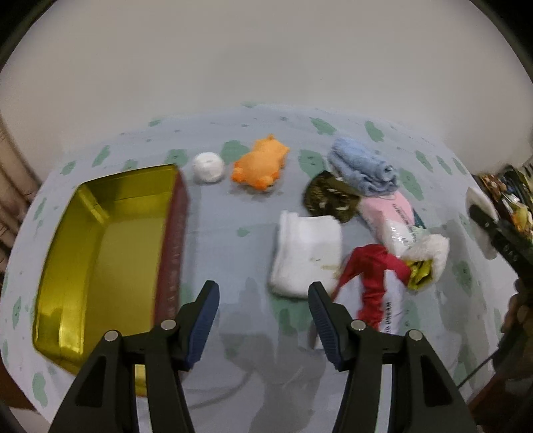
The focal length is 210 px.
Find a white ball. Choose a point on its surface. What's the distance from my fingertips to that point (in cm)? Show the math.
Where the fingertips would meet: pixel (262, 282), depth ≈ 13.1 cm
White ball: pixel (209, 167), depth ≈ 24.3 cm
Ahead = object depth − fingertip depth = 24.3 − 13.1 = 11.2 cm
Right of the fingertips ≈ -6.7 cm
Down from the fingertips ≈ -11.3 cm
Total distance = √(ahead² + right² + down²) = √(11.2² + (-6.7)² + (-11.3)²) = 17.3 cm
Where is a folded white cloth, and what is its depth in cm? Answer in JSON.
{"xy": [308, 253], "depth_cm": 18.7}
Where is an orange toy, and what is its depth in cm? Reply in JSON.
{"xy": [262, 165], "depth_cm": 22.7}
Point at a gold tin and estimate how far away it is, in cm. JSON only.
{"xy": [100, 253], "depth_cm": 20.3}
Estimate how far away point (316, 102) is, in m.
0.371
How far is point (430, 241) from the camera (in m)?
0.152
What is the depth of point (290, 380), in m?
0.139
